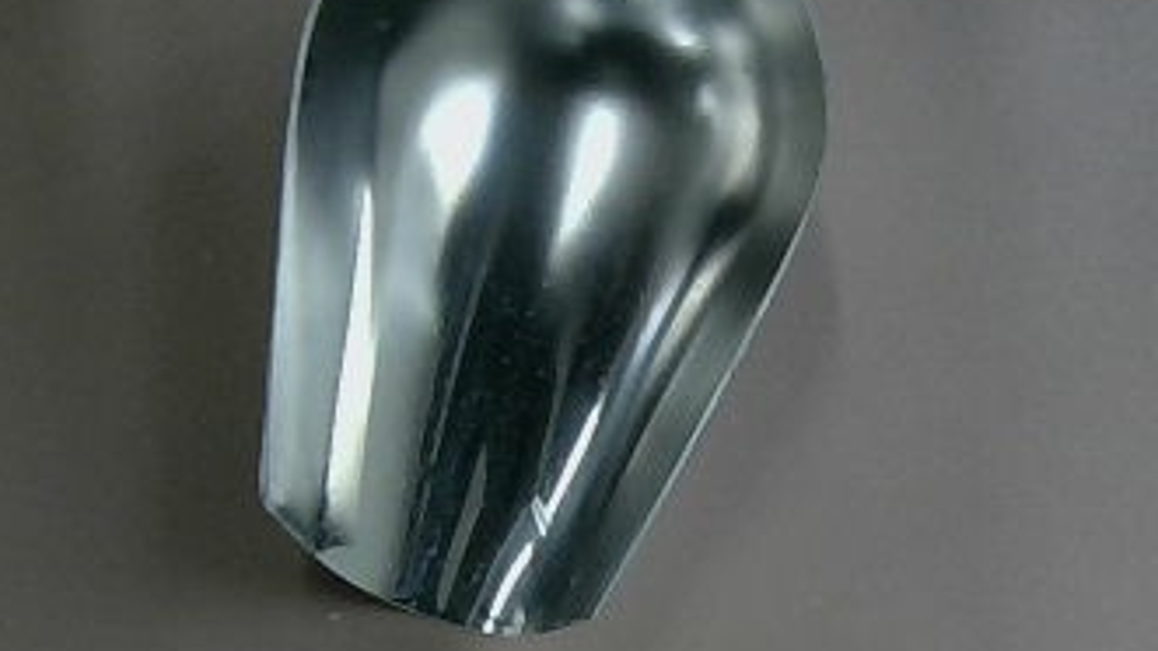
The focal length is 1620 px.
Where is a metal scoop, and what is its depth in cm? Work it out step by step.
Position in the image: (561, 117)
Edge pixels: (287, 152), (810, 194)
Span in pixels = √((810 - 287)² + (194 - 152)²) = 525 px
Actual span ≈ 9.6 cm
Depth = focal length × actual span / span in pixels = 1620 × 9.6 / 525 = 29.6 cm
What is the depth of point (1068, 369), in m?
0.335
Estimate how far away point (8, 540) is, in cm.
32.7
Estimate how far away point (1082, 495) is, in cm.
33.4
